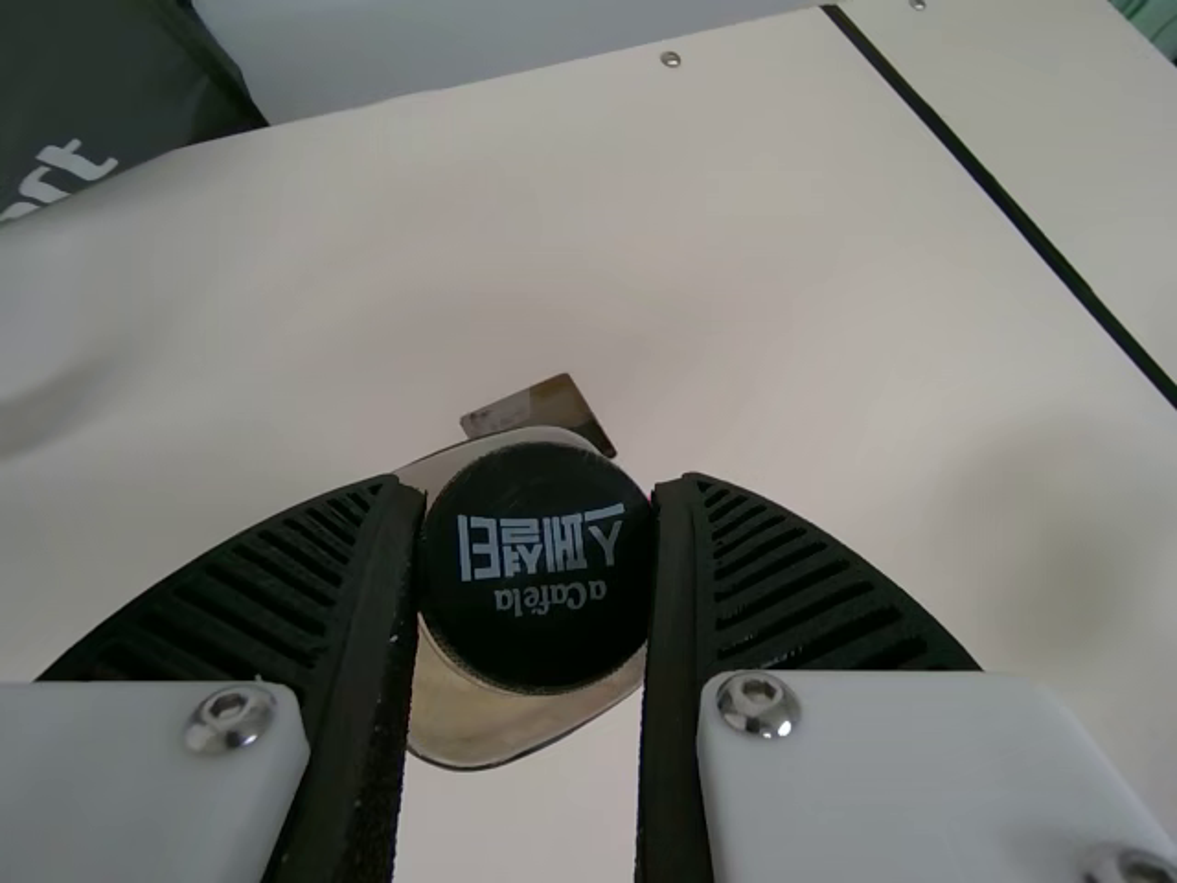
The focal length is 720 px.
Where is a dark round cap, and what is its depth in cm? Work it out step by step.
Position in the image: (537, 538)
Edges: (528, 690), (543, 444)
Size in pixels = √((543 − 528)² + (690 − 444)²) = 246 px
Real size ≈ 3.8 cm
Distance from the camera = focal length × real size / size in pixels = 720 × 3.8 / 246 = 11.1 cm
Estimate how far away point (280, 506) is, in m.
0.309
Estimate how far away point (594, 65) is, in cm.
47.0
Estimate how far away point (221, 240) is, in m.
0.355
